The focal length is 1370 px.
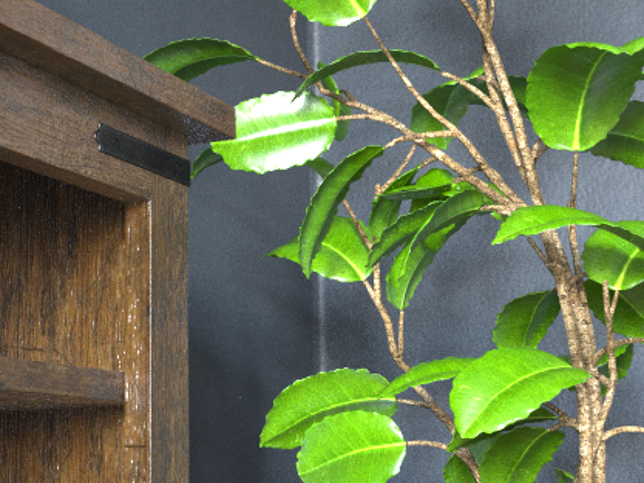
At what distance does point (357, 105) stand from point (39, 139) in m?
0.68

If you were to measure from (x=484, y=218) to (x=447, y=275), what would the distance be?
14 centimetres

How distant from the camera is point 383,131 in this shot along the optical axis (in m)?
3.04

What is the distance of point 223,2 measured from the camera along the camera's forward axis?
273 centimetres

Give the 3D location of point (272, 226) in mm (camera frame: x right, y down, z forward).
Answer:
(-103, -32, 2857)

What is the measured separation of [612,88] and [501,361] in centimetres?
40

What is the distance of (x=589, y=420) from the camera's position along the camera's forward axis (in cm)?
167

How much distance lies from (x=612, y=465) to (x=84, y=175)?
1.63 m

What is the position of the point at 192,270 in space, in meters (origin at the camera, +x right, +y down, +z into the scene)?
(-0.24, 0.05, 2.52)

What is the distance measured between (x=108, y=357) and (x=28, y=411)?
4.9 inches

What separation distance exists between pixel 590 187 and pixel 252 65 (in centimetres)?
74

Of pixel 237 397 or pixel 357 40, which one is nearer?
pixel 237 397

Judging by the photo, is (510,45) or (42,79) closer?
(42,79)

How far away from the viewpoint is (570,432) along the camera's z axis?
9.09ft

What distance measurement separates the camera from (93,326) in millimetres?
1614

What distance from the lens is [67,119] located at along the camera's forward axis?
1397mm

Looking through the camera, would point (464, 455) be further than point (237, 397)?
No

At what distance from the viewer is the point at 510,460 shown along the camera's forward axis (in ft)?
5.89

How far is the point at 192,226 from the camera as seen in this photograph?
2529 millimetres

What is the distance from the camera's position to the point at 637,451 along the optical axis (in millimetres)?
2713

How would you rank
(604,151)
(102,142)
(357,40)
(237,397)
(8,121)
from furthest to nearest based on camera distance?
1. (357,40)
2. (237,397)
3. (604,151)
4. (102,142)
5. (8,121)

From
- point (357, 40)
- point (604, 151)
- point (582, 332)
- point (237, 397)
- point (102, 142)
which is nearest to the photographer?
point (102, 142)

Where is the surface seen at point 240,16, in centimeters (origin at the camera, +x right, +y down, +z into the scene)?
(-17, -46, 280)
